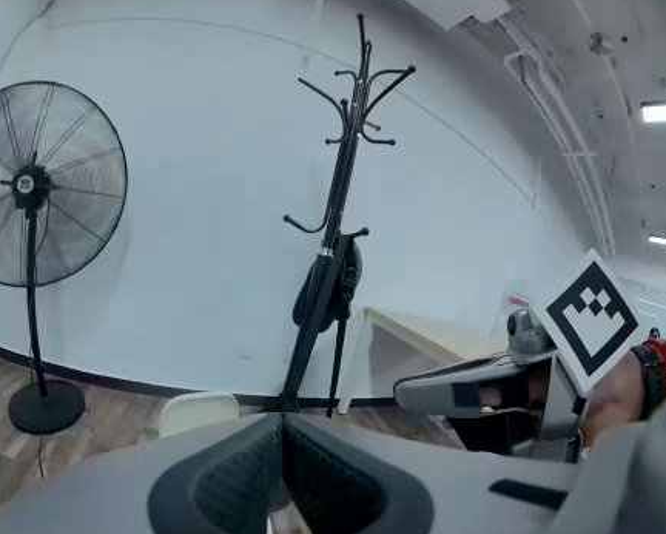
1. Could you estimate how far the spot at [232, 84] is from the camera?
40.1in
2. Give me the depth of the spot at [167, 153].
36.6in
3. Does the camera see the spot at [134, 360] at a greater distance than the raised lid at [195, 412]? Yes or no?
Yes
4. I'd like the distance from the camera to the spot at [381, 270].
60.1in
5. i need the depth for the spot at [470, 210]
72.7in
